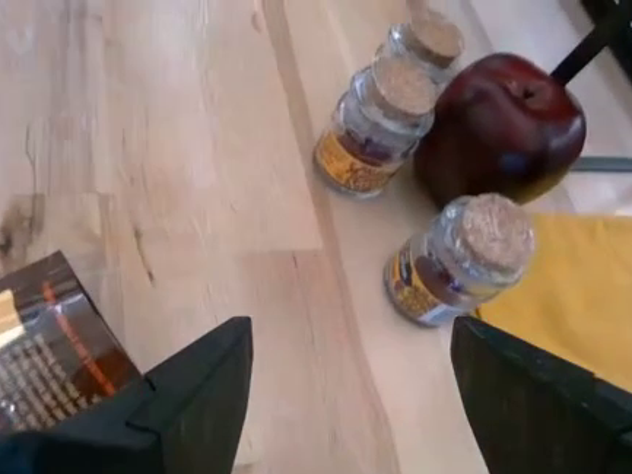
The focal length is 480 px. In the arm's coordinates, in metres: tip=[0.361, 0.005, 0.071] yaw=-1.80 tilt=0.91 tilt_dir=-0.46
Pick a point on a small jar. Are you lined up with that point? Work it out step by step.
Small jar: pixel (460, 263)
Spot straight below the gripper: (277, 412)
Offset right in the picture ≈ 0.057 m
Offset up in the picture ≈ 0.048 m
Picture right, in the arm's axes = (cos(yaw), sin(yaw)) = (cos(-1.80), sin(-1.80)) = (-0.227, -0.974)
Picture up, in the arm's axes = (-sin(yaw), cos(yaw)) = (0.974, -0.227)
Move = offset right · picture right + offset up · picture up = 0.057 · (-0.227, -0.974) + 0.048 · (0.974, -0.227) = (0.034, -0.066) m
New position = tip + move = (0.361, 0.005) + (0.034, -0.066) = (0.395, -0.061) m
Length of the move = √(0.034² + (-0.066)²) = 0.074 m
Lined up (within 0.02 m)? 0.074 ≥ 0.02, so no
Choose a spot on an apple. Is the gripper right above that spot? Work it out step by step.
Apple: pixel (502, 145)
Spot straight below the gripper: (277, 412)
Offset right in the picture ≈ 0.077 m
Offset up in the picture ≈ 0.101 m
Picture right, in the arm's axes = (cos(yaw), sin(yaw)) = (cos(-1.80), sin(-1.80)) = (-0.227, -0.974)
Picture up, in the arm's axes = (-sin(yaw), cos(yaw)) = (0.974, -0.227)
Move = offset right · picture right + offset up · picture up = 0.077 · (-0.227, -0.974) + 0.101 · (0.974, -0.227) = (0.081, -0.098) m
New position = tip + move = (0.361, 0.005) + (0.081, -0.098) = (0.442, -0.093) m
Length of the move = √(0.081² + (-0.098)²) = 0.127 m
Lined up (within 0.02 m)? 0.127 ≥ 0.02, so no
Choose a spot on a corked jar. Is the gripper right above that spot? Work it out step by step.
Corked jar: pixel (424, 38)
Spot straight below the gripper: (277, 412)
Offset right in the picture ≈ 0.047 m
Offset up in the picture ≈ 0.156 m
Picture right, in the arm's axes = (cos(yaw), sin(yaw)) = (cos(-1.80), sin(-1.80)) = (-0.227, -0.974)
Picture up, in the arm's axes = (-sin(yaw), cos(yaw)) = (0.974, -0.227)
Move = offset right · picture right + offset up · picture up = 0.047 · (-0.227, -0.974) + 0.156 · (0.974, -0.227) = (0.141, -0.081) m
New position = tip + move = (0.361, 0.005) + (0.141, -0.081) = (0.502, -0.076) m
Length of the move = √(0.141² + (-0.081)²) = 0.163 m
Lined up (within 0.02 m)? 0.163 ≥ 0.02, so no
